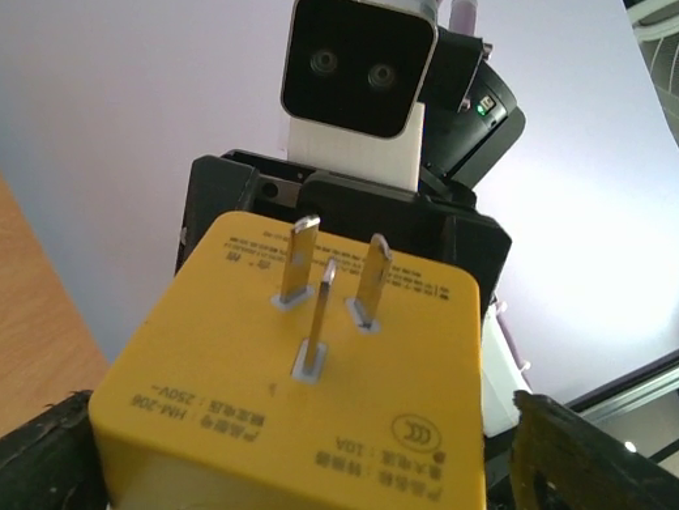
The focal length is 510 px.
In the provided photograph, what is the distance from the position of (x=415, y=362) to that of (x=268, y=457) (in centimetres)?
2.9

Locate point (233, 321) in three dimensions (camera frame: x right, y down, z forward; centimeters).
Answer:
(-1.9, 1.1, 8.8)

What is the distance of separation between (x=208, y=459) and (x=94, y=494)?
0.082 feet

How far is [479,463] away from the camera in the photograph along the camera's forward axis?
2.97 inches

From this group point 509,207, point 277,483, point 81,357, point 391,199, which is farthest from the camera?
point 509,207

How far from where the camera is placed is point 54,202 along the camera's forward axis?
731mm

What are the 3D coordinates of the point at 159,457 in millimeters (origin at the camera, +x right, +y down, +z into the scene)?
(-25, 28, 71)

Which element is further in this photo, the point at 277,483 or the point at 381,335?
the point at 381,335

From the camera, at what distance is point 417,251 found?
17.0 cm

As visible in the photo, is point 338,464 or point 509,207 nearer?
point 338,464

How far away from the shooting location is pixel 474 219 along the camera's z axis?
0.16 meters

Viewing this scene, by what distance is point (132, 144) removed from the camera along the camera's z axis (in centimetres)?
73.1

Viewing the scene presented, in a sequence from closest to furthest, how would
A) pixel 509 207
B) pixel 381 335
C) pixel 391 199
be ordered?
1. pixel 381 335
2. pixel 391 199
3. pixel 509 207

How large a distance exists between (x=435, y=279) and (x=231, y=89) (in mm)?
700

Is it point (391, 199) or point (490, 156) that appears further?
point (490, 156)

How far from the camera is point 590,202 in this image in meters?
0.81

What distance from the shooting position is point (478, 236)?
15.9 centimetres

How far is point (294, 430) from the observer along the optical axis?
0.07m

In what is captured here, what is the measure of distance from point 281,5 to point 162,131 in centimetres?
25.1

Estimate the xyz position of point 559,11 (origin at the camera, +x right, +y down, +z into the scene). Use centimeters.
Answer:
(32.6, -36.1, 76.1)

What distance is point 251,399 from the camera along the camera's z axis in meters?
0.08

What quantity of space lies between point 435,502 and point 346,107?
0.399 ft
